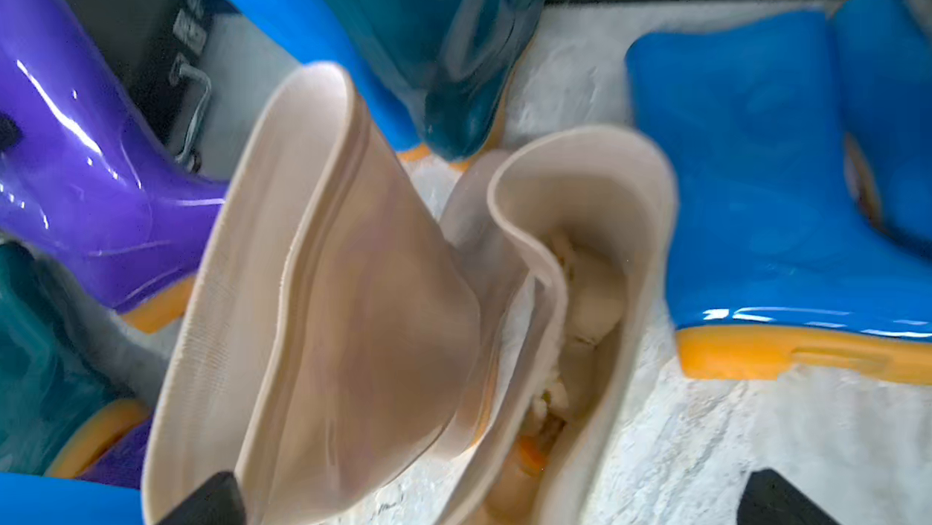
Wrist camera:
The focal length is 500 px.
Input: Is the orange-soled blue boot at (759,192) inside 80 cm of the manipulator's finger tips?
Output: Yes.
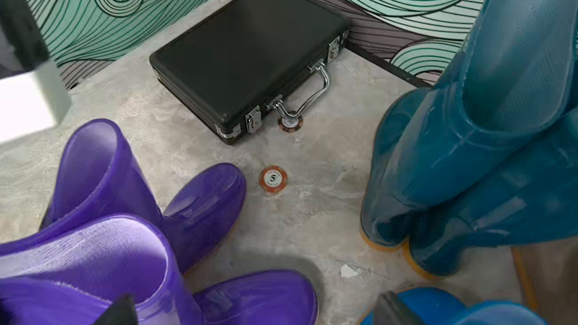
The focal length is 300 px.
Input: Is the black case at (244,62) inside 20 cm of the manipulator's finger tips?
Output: No.
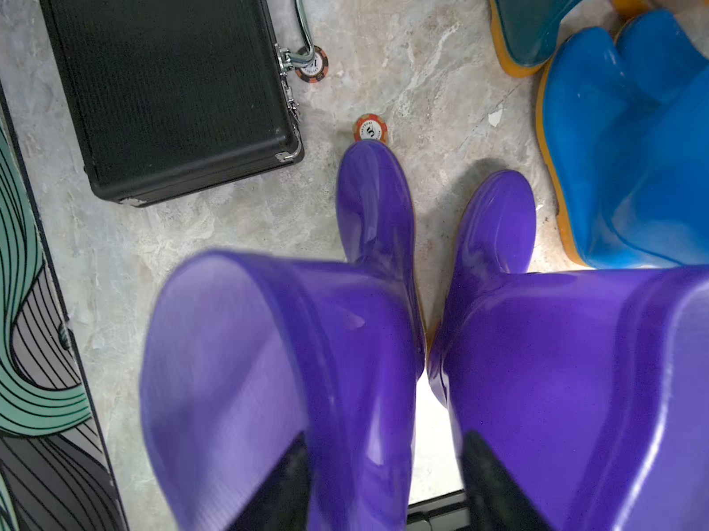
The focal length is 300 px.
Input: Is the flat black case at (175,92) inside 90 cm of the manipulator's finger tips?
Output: Yes.
